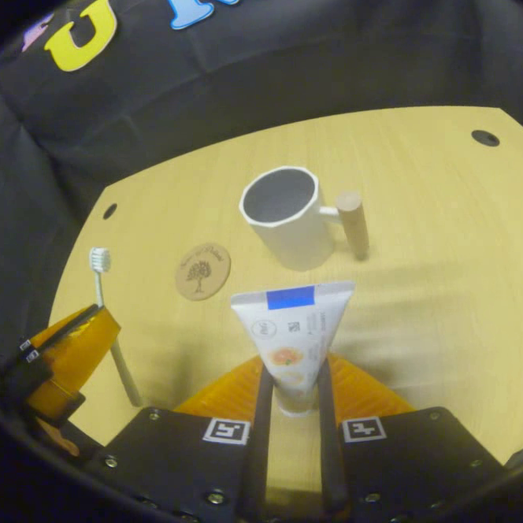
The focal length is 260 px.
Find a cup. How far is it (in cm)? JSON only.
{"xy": [281, 191], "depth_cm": 26.5}
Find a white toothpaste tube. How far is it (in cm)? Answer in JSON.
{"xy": [288, 317], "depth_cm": 10.1}
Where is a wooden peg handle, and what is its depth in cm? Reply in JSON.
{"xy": [347, 202], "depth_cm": 20.7}
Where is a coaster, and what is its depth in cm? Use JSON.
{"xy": [201, 273], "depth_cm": 33.1}
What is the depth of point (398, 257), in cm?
27.5
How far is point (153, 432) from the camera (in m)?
0.060
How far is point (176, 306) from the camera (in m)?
0.311
